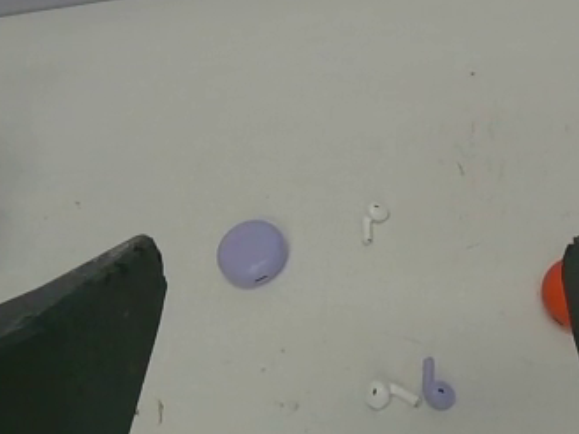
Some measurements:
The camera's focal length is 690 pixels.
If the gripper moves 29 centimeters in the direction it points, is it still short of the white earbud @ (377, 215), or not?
No.
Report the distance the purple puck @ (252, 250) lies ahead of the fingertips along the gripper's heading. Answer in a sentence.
The purple puck @ (252, 250) is 17.8 centimeters ahead.
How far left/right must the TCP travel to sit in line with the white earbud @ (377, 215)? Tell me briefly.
Close to 0.6 centimeters right.
